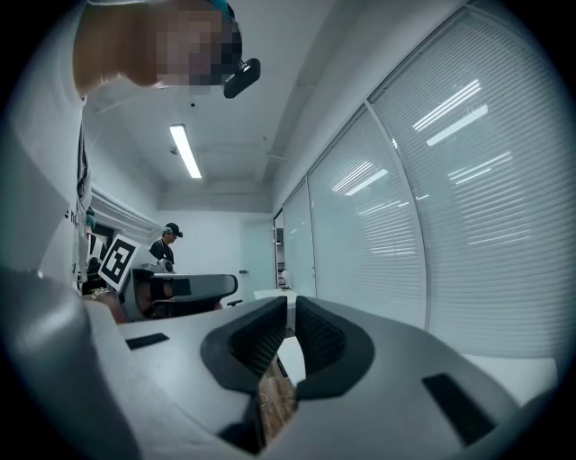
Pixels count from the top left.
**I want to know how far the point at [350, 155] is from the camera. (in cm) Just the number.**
97.5

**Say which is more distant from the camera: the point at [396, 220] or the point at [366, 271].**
point at [366, 271]

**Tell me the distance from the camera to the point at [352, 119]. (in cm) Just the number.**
88.5

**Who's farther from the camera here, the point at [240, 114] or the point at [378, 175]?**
point at [240, 114]

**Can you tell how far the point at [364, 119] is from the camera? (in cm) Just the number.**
79.0

